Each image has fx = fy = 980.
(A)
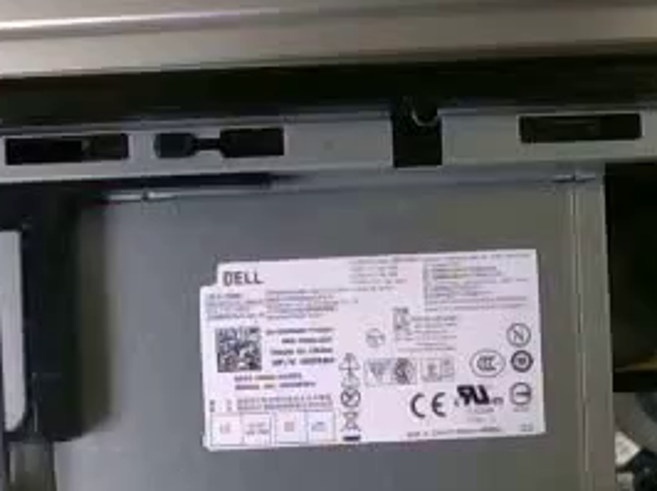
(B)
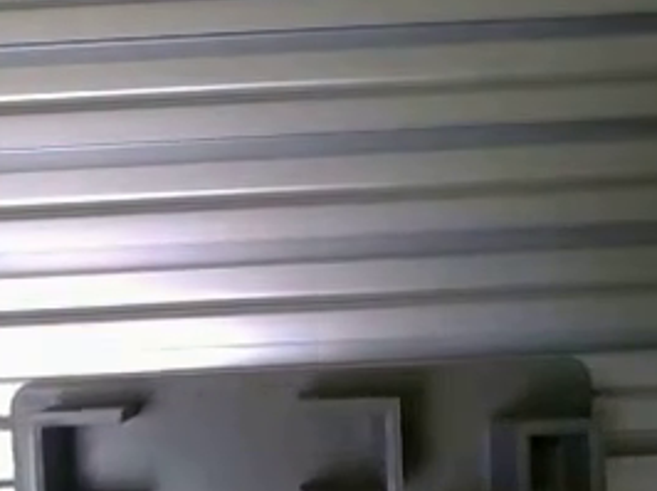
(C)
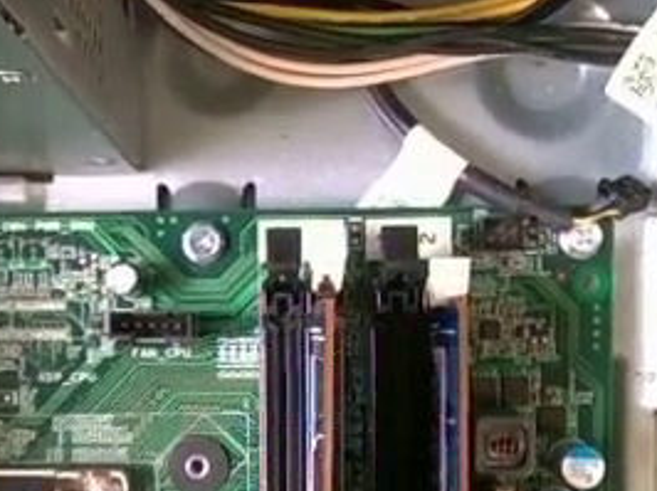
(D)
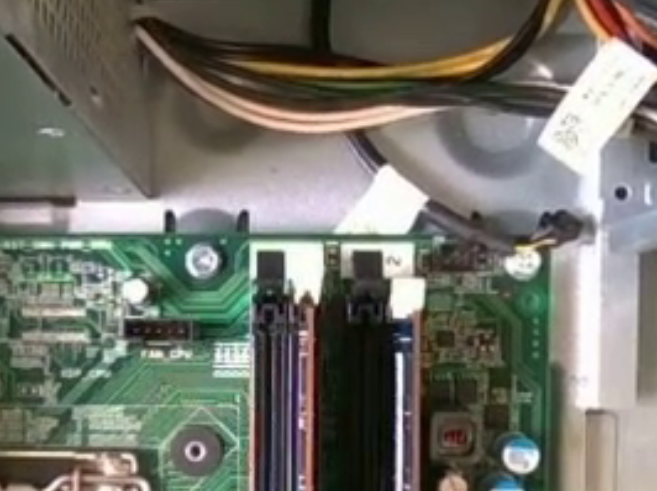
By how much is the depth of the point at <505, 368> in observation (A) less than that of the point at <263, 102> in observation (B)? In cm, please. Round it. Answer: 15 centimetres
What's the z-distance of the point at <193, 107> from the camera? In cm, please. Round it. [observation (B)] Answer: 37 centimetres
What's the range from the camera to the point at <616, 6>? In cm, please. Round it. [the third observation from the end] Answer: 39 centimetres
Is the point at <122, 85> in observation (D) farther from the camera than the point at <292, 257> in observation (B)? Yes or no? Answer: no
